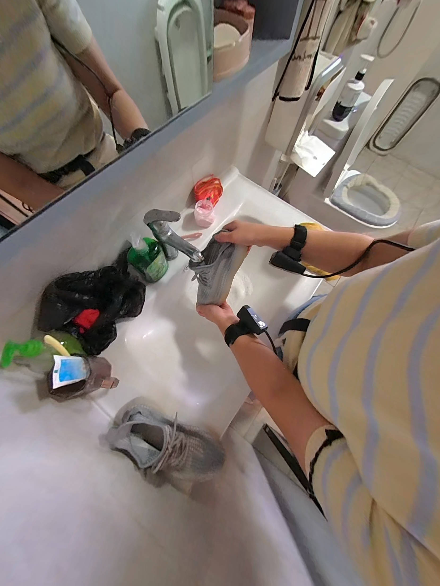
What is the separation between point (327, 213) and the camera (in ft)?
3.846

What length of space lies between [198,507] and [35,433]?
342 mm

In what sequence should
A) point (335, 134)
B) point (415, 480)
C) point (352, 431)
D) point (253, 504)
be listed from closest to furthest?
point (415, 480) → point (352, 431) → point (253, 504) → point (335, 134)

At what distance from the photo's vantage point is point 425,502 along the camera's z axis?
12.1cm

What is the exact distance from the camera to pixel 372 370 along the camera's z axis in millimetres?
179

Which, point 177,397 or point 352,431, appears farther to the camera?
point 177,397

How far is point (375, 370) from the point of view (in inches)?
6.97

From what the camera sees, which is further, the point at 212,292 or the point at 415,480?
the point at 212,292

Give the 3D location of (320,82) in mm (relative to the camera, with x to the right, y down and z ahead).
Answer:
(314, -659, 578)

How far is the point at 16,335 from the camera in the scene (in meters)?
0.365

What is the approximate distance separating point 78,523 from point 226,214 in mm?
728

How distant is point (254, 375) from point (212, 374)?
21.9 cm

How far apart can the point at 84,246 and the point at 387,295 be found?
1.751 feet

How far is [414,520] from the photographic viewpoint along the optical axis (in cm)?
12.0

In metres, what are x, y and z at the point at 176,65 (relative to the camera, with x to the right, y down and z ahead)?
(-0.295, -1.559, 1.267)

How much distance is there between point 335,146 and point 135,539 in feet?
4.618

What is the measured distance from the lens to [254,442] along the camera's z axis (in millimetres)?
1087

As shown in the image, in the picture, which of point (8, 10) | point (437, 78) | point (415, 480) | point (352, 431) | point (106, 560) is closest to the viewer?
point (415, 480)

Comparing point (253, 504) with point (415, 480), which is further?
point (253, 504)

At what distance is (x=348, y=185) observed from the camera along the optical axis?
3.826 ft

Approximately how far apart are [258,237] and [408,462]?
36.0 cm

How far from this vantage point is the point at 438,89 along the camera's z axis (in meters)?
1.380

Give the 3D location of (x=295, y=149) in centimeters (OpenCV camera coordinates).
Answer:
(29.4, -55.8, 72.0)
